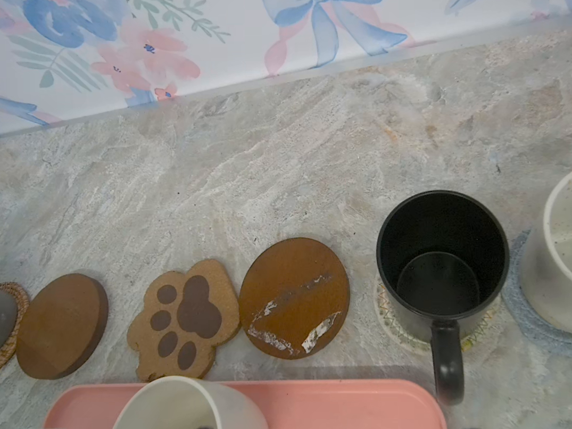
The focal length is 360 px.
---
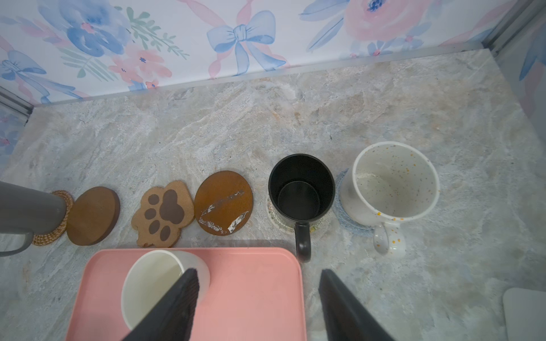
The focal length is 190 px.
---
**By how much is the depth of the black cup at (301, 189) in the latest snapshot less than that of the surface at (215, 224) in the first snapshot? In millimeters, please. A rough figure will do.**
115 mm

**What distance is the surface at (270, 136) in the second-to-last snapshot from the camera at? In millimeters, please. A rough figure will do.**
468 mm

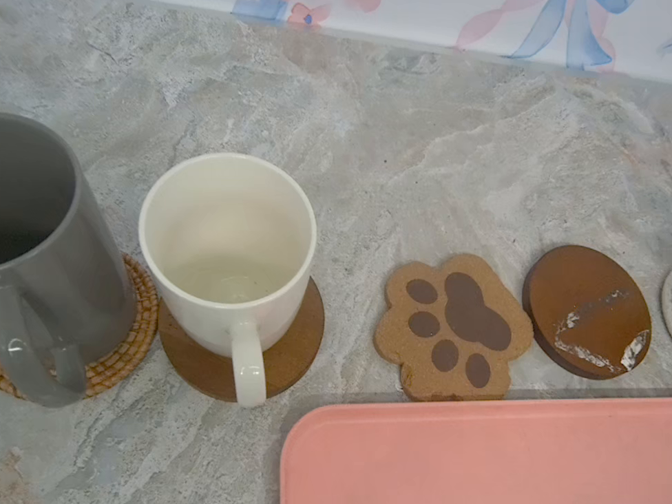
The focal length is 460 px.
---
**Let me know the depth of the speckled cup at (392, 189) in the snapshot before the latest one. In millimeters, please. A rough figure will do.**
297 mm

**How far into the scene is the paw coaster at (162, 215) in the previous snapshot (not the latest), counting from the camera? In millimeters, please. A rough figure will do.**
370 mm

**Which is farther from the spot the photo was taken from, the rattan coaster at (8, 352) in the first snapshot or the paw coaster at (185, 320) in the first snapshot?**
the rattan coaster

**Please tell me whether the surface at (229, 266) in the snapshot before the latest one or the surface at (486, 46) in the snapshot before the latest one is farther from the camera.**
the surface at (486, 46) in the snapshot before the latest one

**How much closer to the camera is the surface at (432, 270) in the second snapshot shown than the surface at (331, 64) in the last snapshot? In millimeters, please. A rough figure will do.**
183 mm

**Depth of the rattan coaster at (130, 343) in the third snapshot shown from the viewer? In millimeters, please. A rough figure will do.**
295 mm

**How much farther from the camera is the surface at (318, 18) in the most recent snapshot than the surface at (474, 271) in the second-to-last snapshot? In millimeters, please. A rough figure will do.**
231 mm

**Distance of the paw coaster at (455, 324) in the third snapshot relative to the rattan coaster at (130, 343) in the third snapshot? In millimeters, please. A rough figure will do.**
219 mm

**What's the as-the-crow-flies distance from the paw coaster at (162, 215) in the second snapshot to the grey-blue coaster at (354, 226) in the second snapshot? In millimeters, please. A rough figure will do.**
344 mm

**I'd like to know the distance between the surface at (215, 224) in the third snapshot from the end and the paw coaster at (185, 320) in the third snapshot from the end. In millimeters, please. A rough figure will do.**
110 mm

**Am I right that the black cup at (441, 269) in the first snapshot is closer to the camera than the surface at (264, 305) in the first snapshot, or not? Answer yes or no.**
yes

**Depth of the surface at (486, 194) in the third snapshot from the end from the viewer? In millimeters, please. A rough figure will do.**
328 mm

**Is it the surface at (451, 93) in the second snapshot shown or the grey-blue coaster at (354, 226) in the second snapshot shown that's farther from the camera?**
the surface at (451, 93) in the second snapshot shown

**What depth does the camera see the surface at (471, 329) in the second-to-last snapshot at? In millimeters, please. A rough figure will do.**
244 mm

